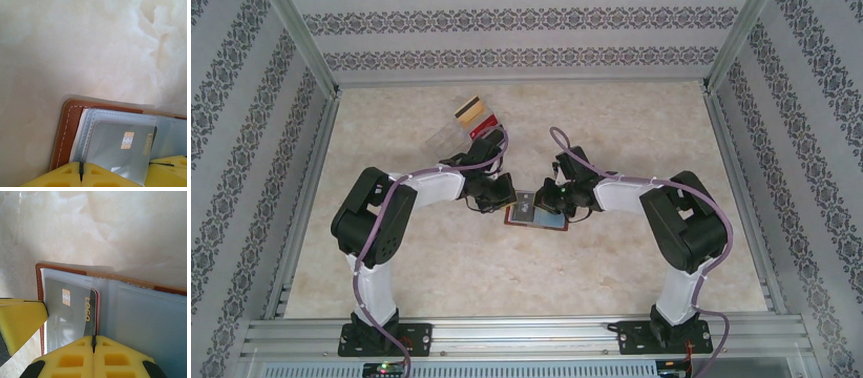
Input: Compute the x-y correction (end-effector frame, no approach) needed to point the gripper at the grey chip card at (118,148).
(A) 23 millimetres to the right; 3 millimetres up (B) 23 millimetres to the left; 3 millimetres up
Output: (A)
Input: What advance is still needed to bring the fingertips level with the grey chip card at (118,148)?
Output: 15 millimetres
